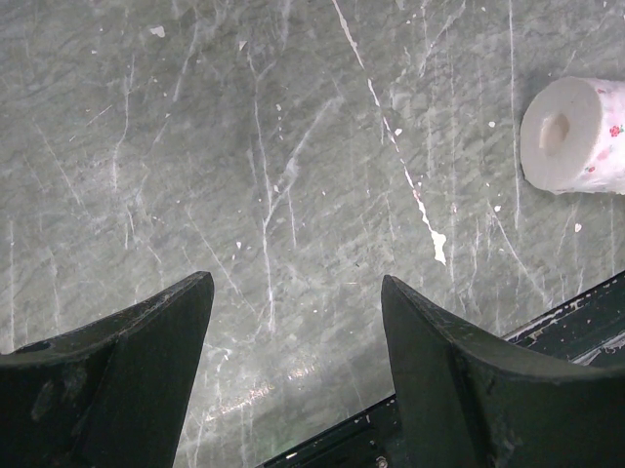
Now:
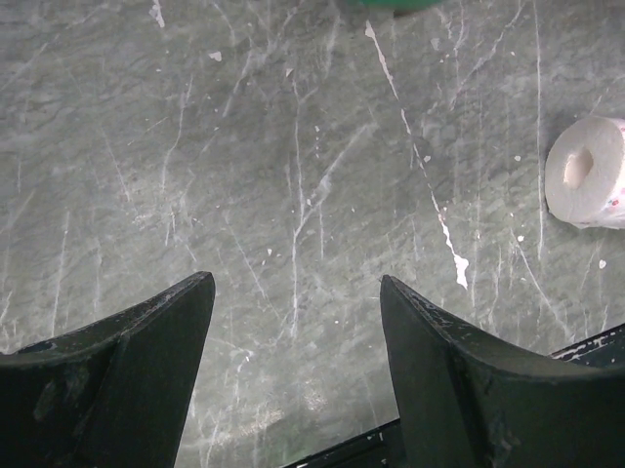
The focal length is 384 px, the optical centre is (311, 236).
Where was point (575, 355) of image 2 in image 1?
[553, 320]
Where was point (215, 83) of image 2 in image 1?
[160, 63]
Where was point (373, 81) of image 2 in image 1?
[336, 49]
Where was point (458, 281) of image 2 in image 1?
[436, 257]
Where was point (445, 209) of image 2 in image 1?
[420, 184]
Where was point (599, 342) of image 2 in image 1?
[575, 305]
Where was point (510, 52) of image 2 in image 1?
[480, 7]
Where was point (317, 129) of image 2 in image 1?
[279, 107]
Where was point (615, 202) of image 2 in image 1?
[592, 168]
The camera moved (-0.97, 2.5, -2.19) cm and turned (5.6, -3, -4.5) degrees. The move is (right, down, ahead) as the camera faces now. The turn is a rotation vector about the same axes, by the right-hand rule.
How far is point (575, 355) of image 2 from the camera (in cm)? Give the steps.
Same point in image 1: (553, 320)
Lens distortion: small
With the camera's turn undone = (553, 320) rotated by (-5.6, 3, 4.5) degrees = (580, 385)
Shift in y = 385 - 355 = 30 px
Pixels from centre = 385 - 236 = 149 px
Depth = (focal length * move down - pixels from centre * move ahead) / shift = (384 * 2.5 - 149 * (-2.19)) / 30 = (960 - (-326.31)) / 30 = 1286.31 / 30 = 42.9 cm
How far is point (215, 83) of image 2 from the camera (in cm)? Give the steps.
Same point in image 1: (160, 63)
Lens distortion: small
With the camera's turn undone = (160, 63) rotated by (-5.6, 3, 4.5) degrees = (200, 99)
Shift in y = 99 - 83 = 16 px
Pixels from centre = 99 - 236 = -137 px
Depth = (focal length * move down - pixels from centre * move ahead) / shift = (384 * 2.5 - (-137) * (-2.19)) / 16 = (960 - 300.03) / 16 = 659.97 / 16 = 41.2 cm
